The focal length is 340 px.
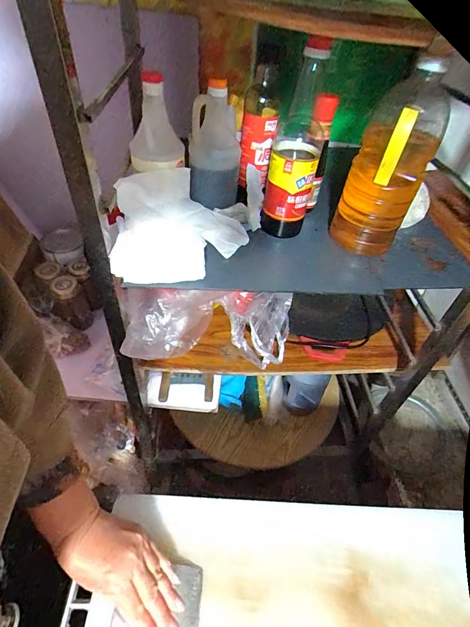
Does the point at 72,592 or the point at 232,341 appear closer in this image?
the point at 72,592

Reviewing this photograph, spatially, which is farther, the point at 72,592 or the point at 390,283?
the point at 390,283

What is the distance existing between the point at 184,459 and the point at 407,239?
823 millimetres

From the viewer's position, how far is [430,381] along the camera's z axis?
1.101 metres

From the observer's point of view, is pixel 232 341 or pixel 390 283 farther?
pixel 232 341

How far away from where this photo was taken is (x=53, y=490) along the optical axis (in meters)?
0.371

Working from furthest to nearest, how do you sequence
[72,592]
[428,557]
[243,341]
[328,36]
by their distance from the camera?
[243,341] > [428,557] > [72,592] > [328,36]

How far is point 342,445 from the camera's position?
3.319 ft

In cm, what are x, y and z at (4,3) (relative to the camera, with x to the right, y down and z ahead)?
(-47.7, -64.1, 70.6)

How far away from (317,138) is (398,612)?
0.669 metres

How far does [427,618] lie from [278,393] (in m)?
0.612

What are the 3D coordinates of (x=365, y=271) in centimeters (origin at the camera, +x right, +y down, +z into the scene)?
(20.5, -6.6, 53.8)

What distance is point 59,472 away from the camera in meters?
0.372

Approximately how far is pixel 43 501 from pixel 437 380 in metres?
1.119

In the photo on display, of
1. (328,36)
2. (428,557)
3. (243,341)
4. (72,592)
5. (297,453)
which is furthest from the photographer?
(297,453)

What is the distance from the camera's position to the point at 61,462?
37.2 centimetres

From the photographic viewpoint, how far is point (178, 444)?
99.6 centimetres

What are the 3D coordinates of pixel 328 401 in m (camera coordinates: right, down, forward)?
(0.282, 0.266, 1.027)

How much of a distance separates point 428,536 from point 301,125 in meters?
0.640

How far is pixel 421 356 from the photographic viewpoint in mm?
708

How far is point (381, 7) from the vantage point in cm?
28.6

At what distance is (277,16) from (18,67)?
0.759 meters

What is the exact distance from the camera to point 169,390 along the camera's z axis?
2.728ft
